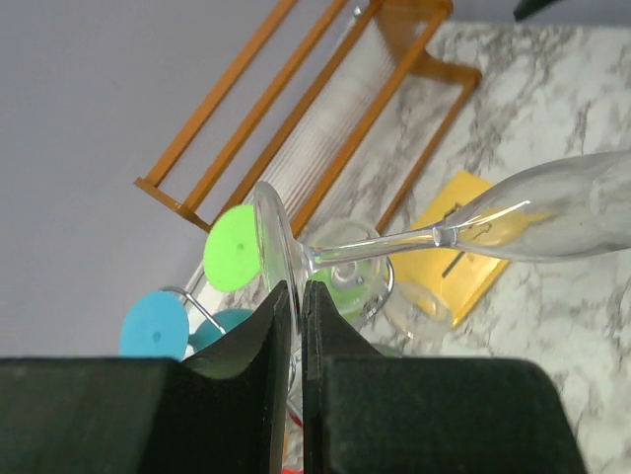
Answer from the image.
the spot at (x=433, y=92) z-depth	727 millimetres
which nearer the spot at (x=232, y=240) vs the spot at (x=460, y=54)	the spot at (x=232, y=240)
front-most of the spot at (x=409, y=311), the spot at (x=256, y=121)	the spot at (x=256, y=121)
